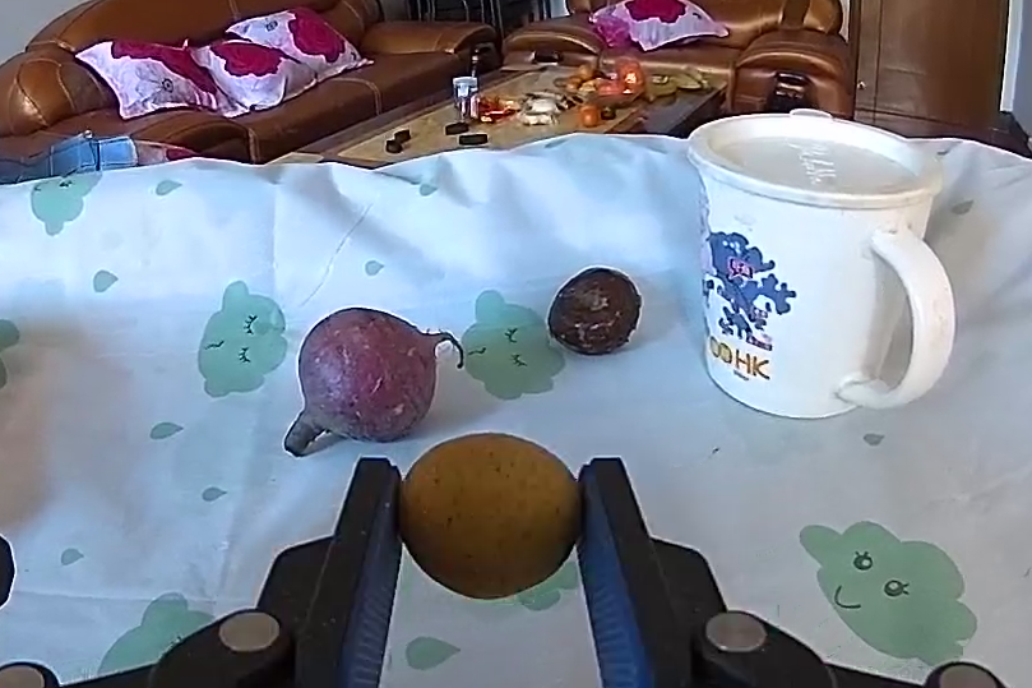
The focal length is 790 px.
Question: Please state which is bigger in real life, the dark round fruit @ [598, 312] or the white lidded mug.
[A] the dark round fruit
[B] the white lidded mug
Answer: B

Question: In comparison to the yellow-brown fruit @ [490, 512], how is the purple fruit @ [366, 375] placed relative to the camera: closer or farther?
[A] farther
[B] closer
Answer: A

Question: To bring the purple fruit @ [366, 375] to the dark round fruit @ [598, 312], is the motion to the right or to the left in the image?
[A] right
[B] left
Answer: A

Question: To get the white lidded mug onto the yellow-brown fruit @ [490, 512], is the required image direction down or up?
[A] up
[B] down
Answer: B

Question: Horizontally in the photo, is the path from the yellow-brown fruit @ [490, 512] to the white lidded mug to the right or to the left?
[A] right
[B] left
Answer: A

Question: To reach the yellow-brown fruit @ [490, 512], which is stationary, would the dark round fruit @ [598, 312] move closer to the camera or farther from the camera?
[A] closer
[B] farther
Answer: A

